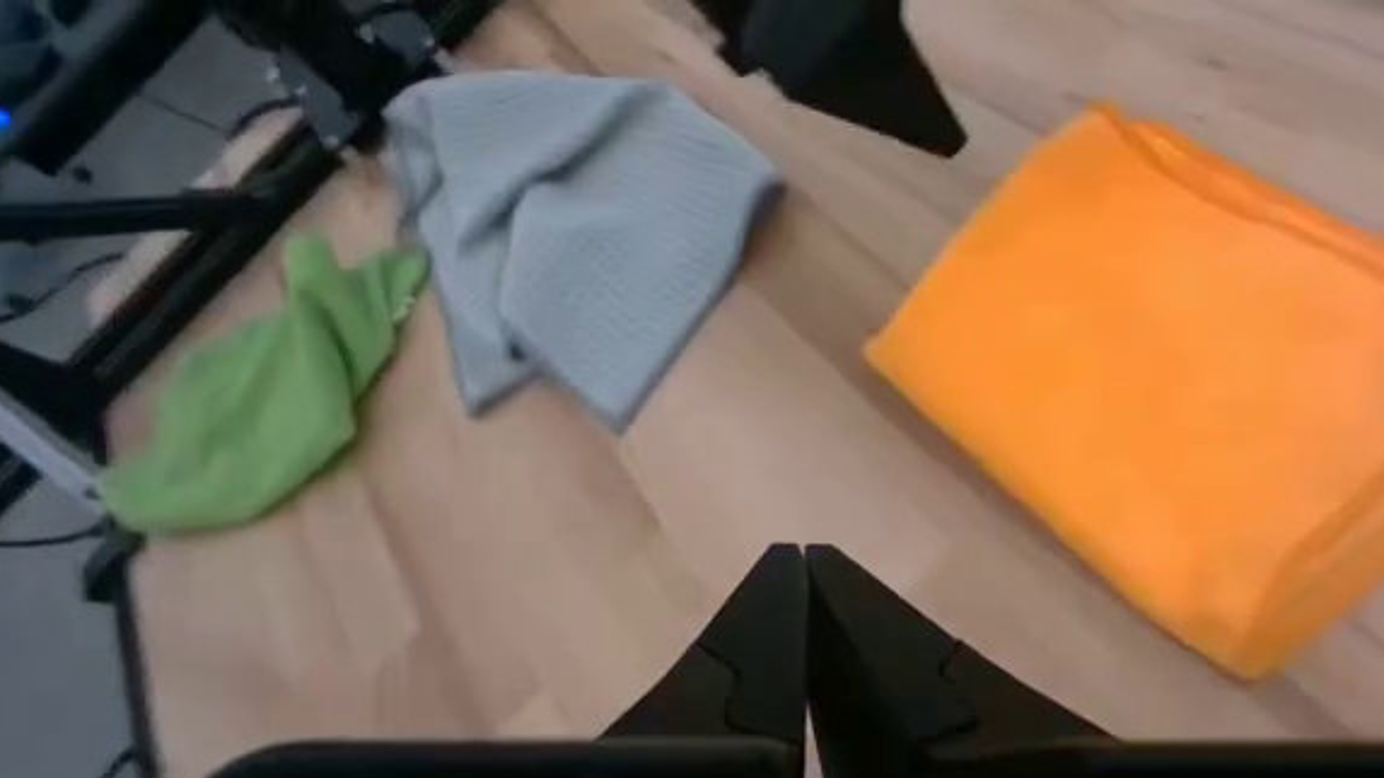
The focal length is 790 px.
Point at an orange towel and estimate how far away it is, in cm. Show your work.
Position in the image: (1228, 411)
Endpoints: (1067, 545), (1350, 227)
Size in the image = √((1350 − 1067)² + (545 − 227)²) = 426 px
Real size ≈ 15.2 cm
Depth = focal length × real size / size in the image = 790 × 15.2 / 426 = 28.2 cm
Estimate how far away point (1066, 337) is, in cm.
30.9
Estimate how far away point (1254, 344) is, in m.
0.278
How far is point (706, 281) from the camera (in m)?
0.411
